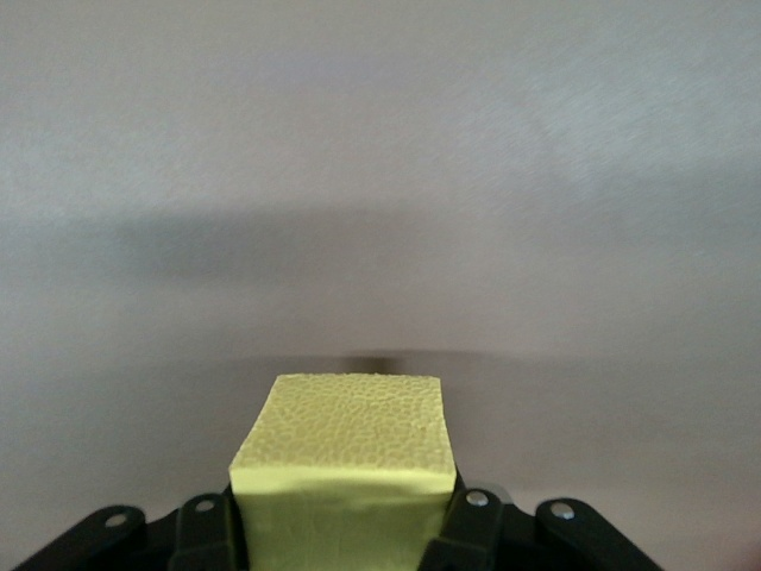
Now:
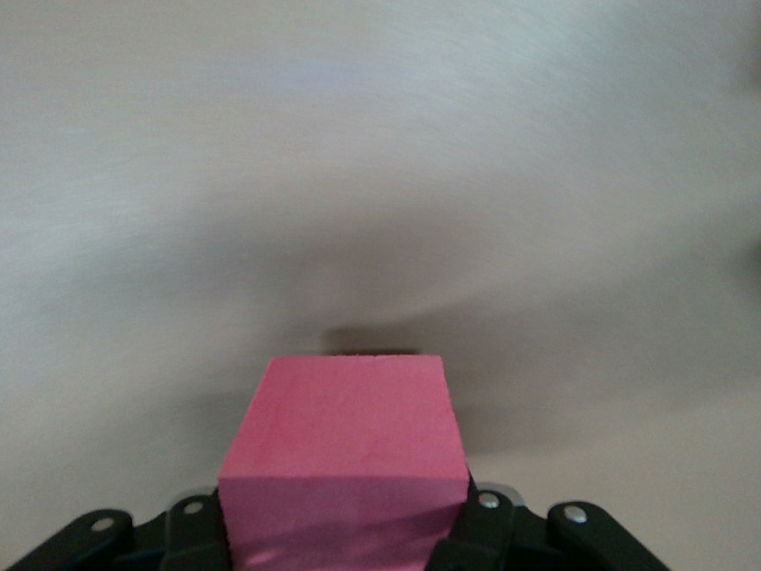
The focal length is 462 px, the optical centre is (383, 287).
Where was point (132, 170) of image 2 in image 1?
[734, 302]
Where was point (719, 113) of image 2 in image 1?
out of view
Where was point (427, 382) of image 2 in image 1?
moved
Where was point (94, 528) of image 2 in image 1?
on the gripper
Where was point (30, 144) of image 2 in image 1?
[662, 255]
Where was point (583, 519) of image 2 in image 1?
on the gripper
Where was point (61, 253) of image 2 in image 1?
[628, 346]
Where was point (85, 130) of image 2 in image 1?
[715, 260]
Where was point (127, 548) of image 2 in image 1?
on the gripper
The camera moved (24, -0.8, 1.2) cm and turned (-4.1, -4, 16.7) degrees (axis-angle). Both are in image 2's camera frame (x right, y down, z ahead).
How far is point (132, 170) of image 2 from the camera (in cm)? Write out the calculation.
Same point in image 1: (734, 302)
Lens distortion: small
Without the rotation = (734, 302) rotated by (4.1, 4, -16.7) degrees = (774, 156)
Disparity in x = 774 - 132 = 642 px
Pixels from centre = 774 - 383 = 391 px
Depth = (focal length · move right - pixels from centre · move ahead) / disparity = (462 · 24 - 391 · 1.2) / 642 = (11088 - 469.2) / 642 = 10618.8 / 642 = 16.5 cm
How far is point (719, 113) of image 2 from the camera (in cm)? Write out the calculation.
Same point in image 1: out of view, so can't triangulate
Depth by eye ≈ 15.0 cm
